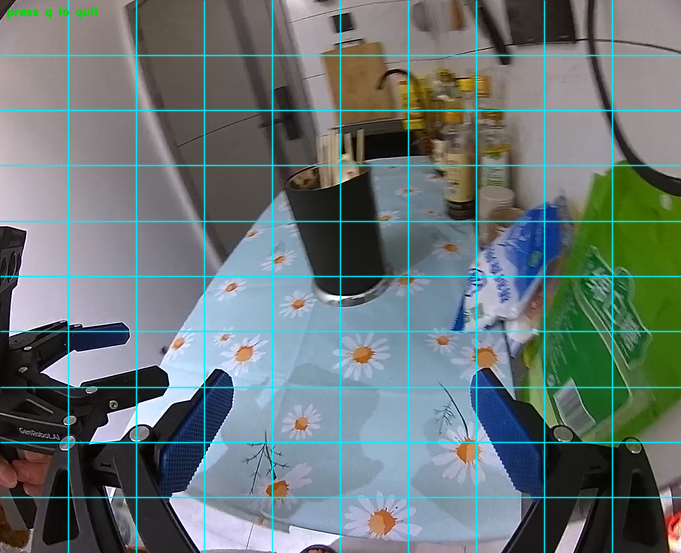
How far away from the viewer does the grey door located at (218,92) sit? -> 121.7 cm
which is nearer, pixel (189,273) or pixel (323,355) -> pixel (323,355)
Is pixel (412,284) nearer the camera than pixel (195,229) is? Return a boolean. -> true
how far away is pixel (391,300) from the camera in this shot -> 38.1 cm
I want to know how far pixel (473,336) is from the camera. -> 30.5 cm
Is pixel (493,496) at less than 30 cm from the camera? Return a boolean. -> true
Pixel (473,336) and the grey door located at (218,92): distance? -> 157.9 cm
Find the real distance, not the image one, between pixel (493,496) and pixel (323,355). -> 23.9 cm
